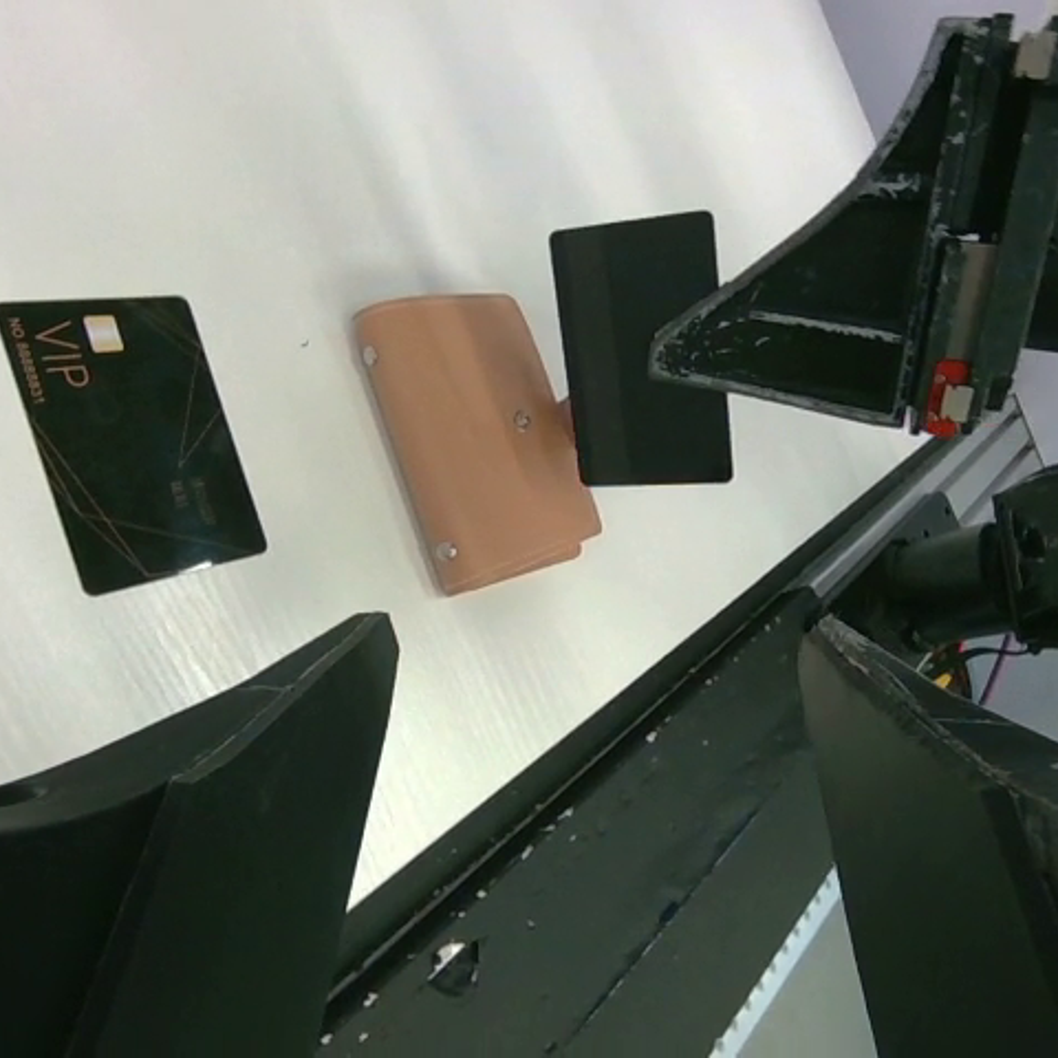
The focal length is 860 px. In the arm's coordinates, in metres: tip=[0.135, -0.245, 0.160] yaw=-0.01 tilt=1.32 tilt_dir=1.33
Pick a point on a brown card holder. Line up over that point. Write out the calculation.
Brown card holder: pixel (474, 419)
Going straight down, the gripper lands at: (262, 726)
Error right in the image: about 0.056 m
Error up in the image: about 0.113 m
Image right, in the arm's axes = (cos(yaw), sin(yaw)) = (cos(-0.01), sin(-0.01)) = (1.000, -0.010)
Image up, in the arm's axes = (-sin(yaw), cos(yaw)) = (0.010, 1.000)
Move = error right * image right + error up * image up = 0.056 * (1.000, -0.010) + 0.113 * (0.010, 1.000) = (0.057, 0.112) m
Goal = tip + move = (0.135, -0.245) + (0.057, 0.112) = (0.192, -0.133) m
Distance to move = sqrt(0.057^2 + 0.112^2) = 0.126 m
Lined up already (within 0.02 m)? 0.126 >= 0.02, so no
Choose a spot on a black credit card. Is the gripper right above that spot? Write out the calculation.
Black credit card: pixel (131, 435)
Going straight down, the gripper lands at: (262, 726)
Error right in the image: about -0.051 m
Error up in the image: about 0.078 m
Image right, in the arm's axes = (cos(yaw), sin(yaw)) = (cos(-0.01), sin(-0.01)) = (1.000, -0.010)
Image up, in the arm's axes = (-sin(yaw), cos(yaw)) = (0.010, 1.000)
Move = error right * image right + error up * image up = -0.051 * (1.000, -0.010) + 0.078 * (0.010, 1.000) = (-0.050, 0.079) m
Goal = tip + move = (0.135, -0.245) + (-0.050, 0.079) = (0.085, -0.166) m
Distance to move = sqrt((-0.050)^2 + 0.079^2) = 0.093 m
Lined up (within 0.02 m)? 0.093 >= 0.02, so no
